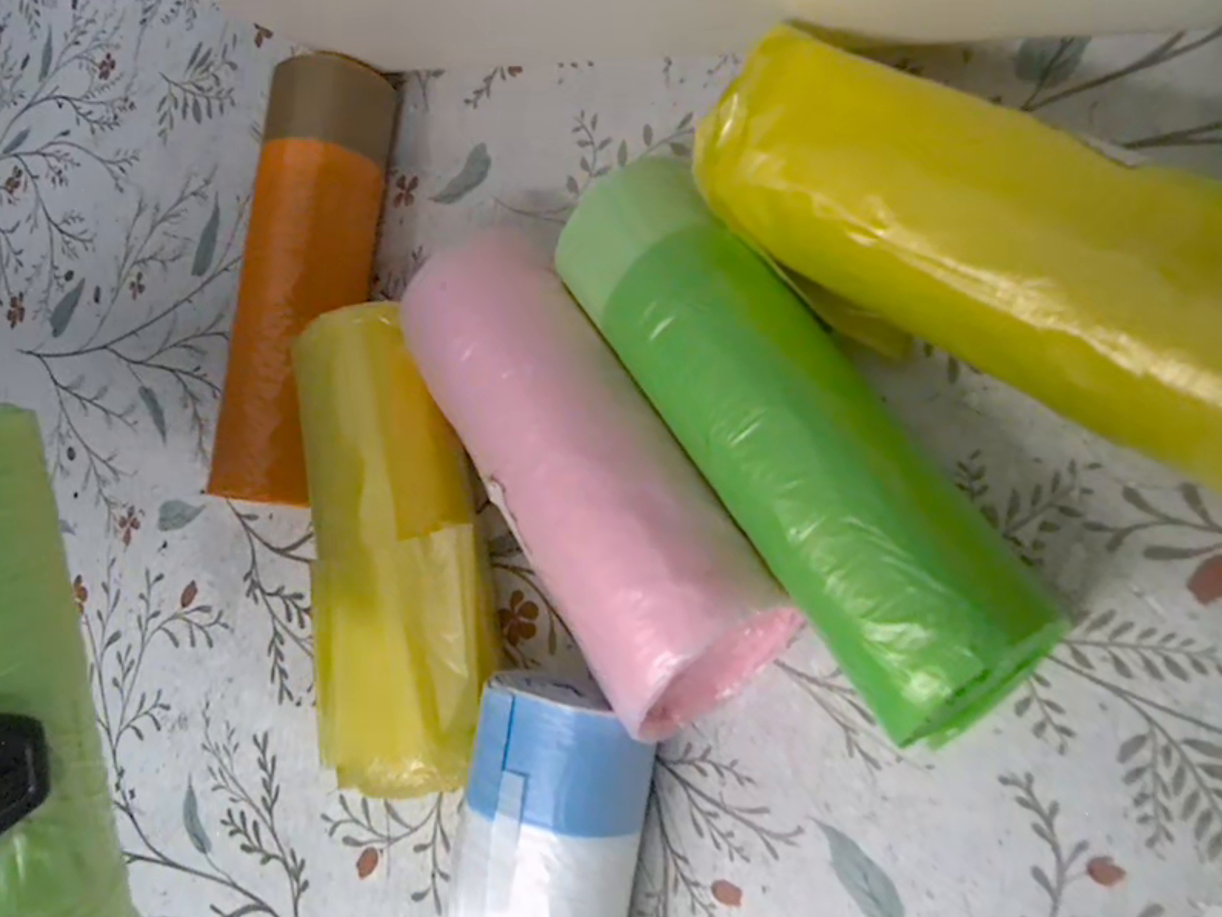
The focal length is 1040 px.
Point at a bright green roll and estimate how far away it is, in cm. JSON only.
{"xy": [931, 611], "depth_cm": 20.3}
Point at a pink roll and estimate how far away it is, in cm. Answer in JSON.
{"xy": [654, 580], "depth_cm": 23.6}
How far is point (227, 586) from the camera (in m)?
0.400
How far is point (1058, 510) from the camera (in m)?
0.232
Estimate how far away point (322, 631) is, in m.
0.293
